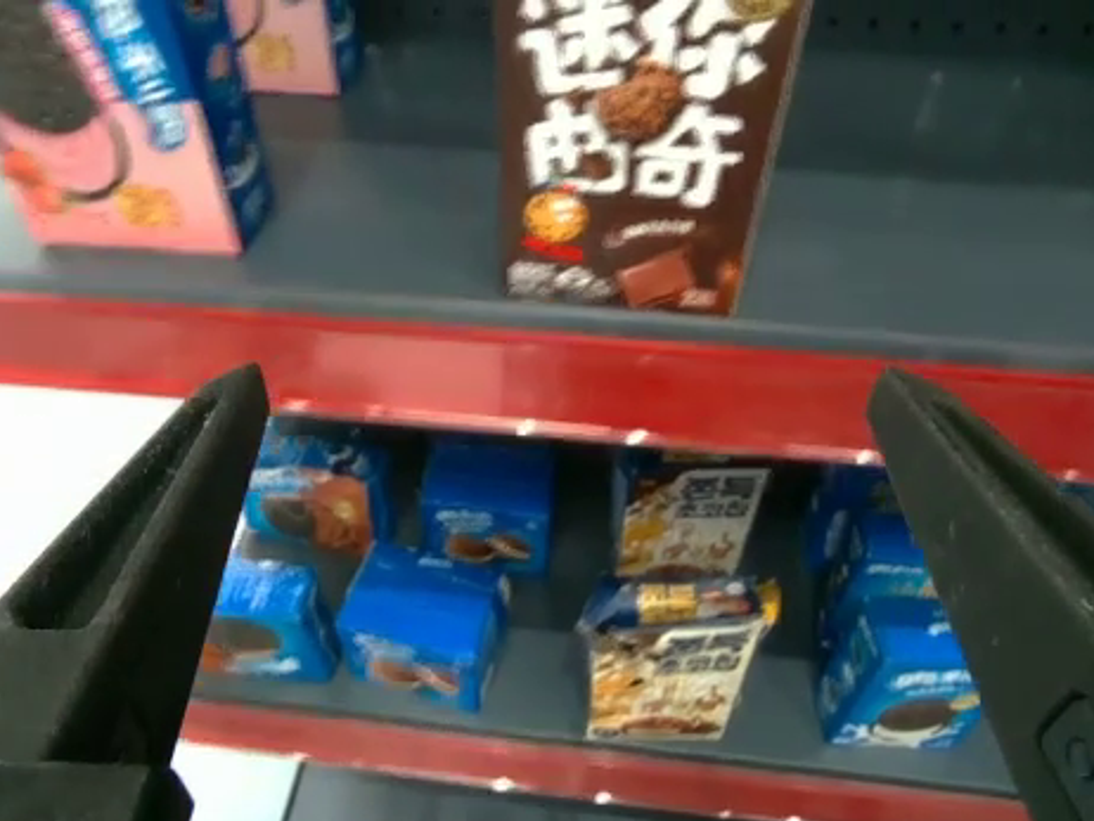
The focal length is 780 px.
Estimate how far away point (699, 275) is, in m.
0.28
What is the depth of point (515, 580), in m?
0.65
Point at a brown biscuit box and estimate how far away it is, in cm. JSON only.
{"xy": [645, 143], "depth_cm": 24.8}
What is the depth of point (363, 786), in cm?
91.4
